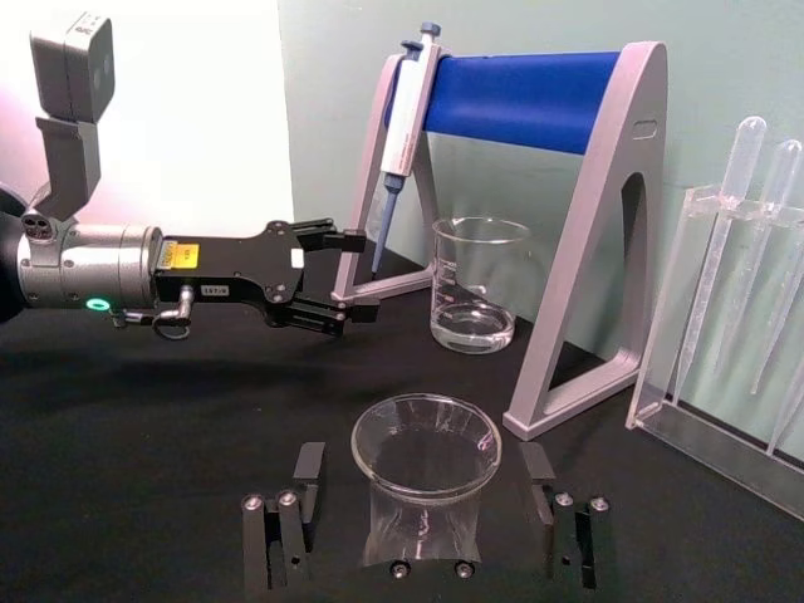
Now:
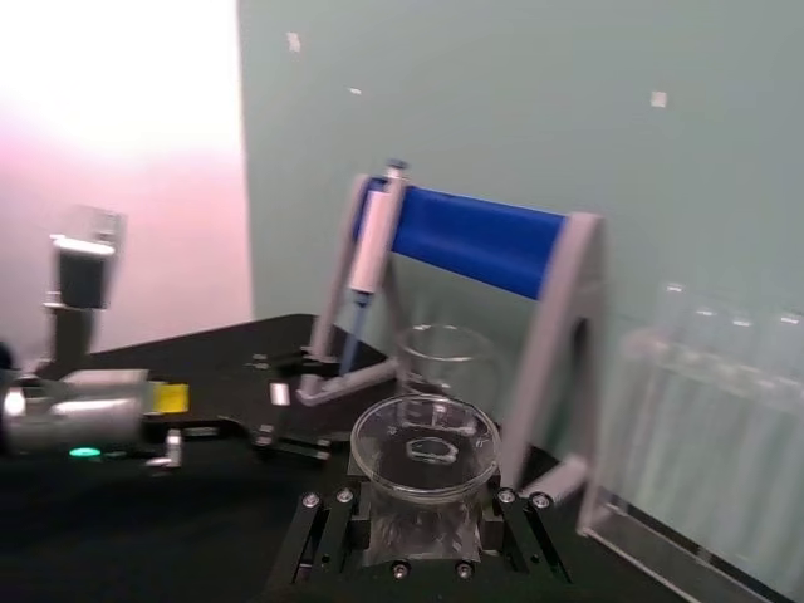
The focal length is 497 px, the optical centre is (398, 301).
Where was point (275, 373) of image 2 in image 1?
[293, 240]
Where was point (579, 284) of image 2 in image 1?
[635, 129]
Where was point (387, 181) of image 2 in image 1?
[418, 48]
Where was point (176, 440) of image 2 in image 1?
[188, 295]
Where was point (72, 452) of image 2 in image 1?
[83, 304]
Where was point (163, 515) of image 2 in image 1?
[188, 393]
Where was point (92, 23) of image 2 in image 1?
out of view
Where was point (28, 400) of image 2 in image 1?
[32, 240]
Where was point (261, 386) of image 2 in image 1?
[278, 249]
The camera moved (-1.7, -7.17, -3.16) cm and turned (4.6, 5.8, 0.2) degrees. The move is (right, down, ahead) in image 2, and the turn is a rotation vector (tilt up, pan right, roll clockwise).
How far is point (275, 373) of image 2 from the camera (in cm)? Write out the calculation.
Match in image 1: (293, 240)
Lens distortion: small
With the camera's turn undone = (293, 240) rotated by (-4.6, -5.8, -0.2) degrees = (240, 280)
Parallax in y = 280 - 373 = -93 px
Pixels from centre = 280 - 301 = -21 px
Depth = (focal length × move down - pixels from centre × move ahead) / parallax = (497 × (-7.17) - (-21) × (-3.16)) / (-93) = (-3563.49 - 66.36) / (-93) = -3629.85 / (-93) = 39.0 cm
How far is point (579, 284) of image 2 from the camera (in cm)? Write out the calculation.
Match in image 1: (635, 129)
Lens distortion: small
With the camera's turn undone = (635, 129) rotated by (-4.6, -5.8, -0.2) degrees = (571, 178)
Parallax in y = 178 - 284 = -106 px
Pixels from centre = 178 - 301 = -123 px
Depth = (focal length × move down - pixels from centre × move ahead) / parallax = (497 × (-7.17) - (-123) × (-3.16)) / (-106) = (-3563.49 - 388.68) / (-106) = -3952.17 / (-106) = 37.3 cm
